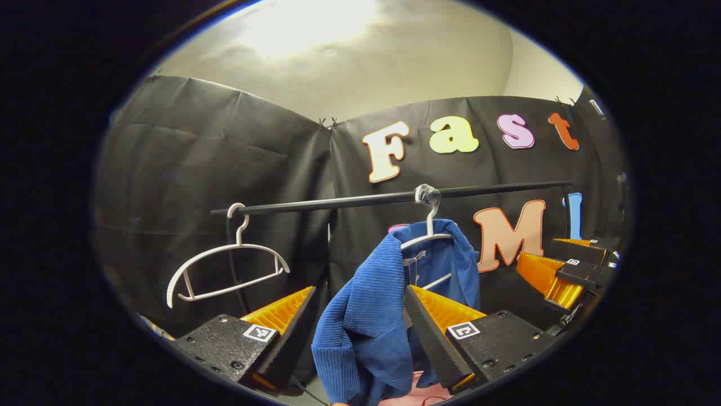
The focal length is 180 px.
camera depth of the spot at (x=413, y=179): 75.9 centimetres
the spot at (x=447, y=107) vs the spot at (x=323, y=140) nearer: The spot at (x=447, y=107)
nearest to cam (the spot at (x=345, y=126)|the spot at (x=424, y=138)): The spot at (x=424, y=138)
dist the spot at (x=424, y=138) to the spot at (x=323, y=140): 63.5 centimetres
the spot at (x=219, y=203) camera depth: 46.4 centimetres
Euclidean the spot at (x=447, y=107)–the spot at (x=413, y=179): 50.2 centimetres
